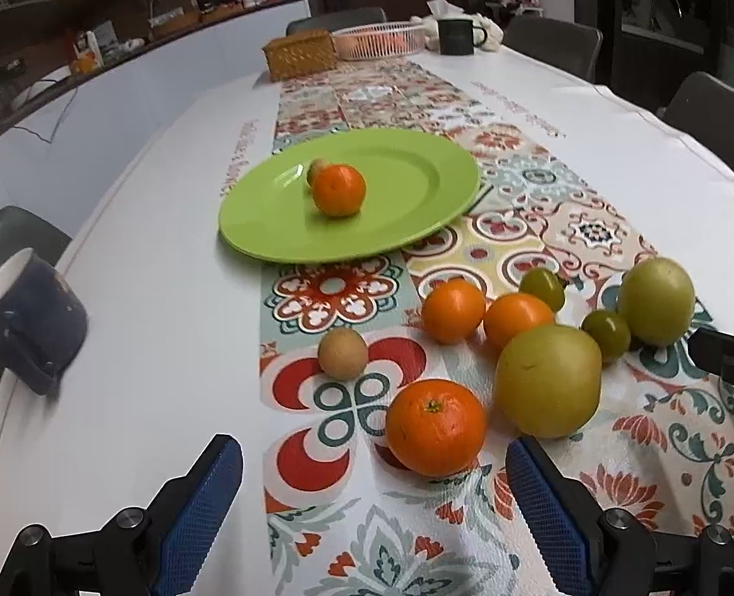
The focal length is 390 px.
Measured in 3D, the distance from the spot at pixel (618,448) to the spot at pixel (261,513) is 0.17 metres.
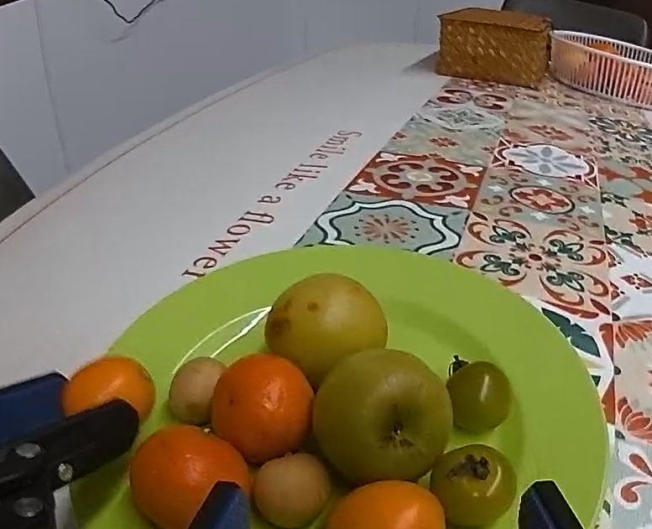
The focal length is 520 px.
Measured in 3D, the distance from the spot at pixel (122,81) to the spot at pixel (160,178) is 0.83 metres.
